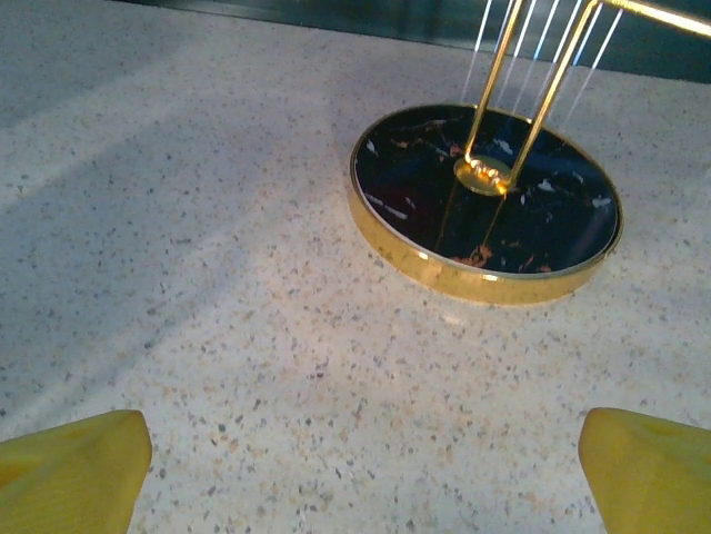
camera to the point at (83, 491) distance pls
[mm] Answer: 74
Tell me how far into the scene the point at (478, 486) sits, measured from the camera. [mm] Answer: 160
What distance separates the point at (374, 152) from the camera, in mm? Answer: 253
